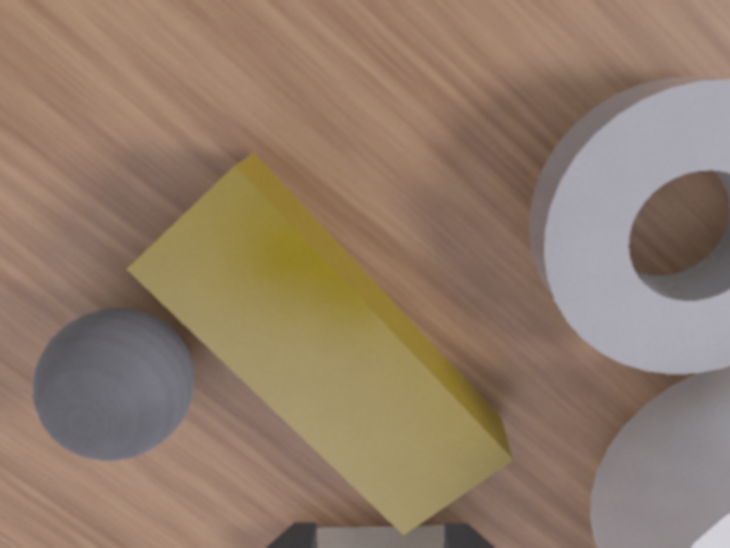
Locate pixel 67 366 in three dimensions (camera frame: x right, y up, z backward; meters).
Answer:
(-0.070, -0.022, -0.152)

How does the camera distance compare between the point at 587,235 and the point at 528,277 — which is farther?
the point at 528,277

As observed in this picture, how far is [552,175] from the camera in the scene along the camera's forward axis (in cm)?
15.5

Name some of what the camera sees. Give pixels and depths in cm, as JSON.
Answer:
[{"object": "ball", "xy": [113, 384], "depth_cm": 15.1}, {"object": "block", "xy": [324, 346], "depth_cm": 16.2}]

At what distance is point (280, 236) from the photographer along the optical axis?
0.154 m

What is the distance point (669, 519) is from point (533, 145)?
3.83 inches

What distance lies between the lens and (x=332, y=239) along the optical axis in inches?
6.79

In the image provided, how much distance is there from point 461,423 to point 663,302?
59 millimetres

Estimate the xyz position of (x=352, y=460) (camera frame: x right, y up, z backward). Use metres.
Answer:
(-0.003, -0.050, -0.173)

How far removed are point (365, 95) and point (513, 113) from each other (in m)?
0.038

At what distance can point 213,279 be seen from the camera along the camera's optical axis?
0.158 meters

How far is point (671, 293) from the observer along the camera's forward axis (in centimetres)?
16.1

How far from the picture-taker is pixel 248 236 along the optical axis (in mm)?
154

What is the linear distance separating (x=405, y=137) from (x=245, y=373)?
74mm

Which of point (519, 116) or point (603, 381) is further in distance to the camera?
point (603, 381)

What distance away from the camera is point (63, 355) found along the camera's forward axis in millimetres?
154

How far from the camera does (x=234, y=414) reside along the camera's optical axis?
0.194m
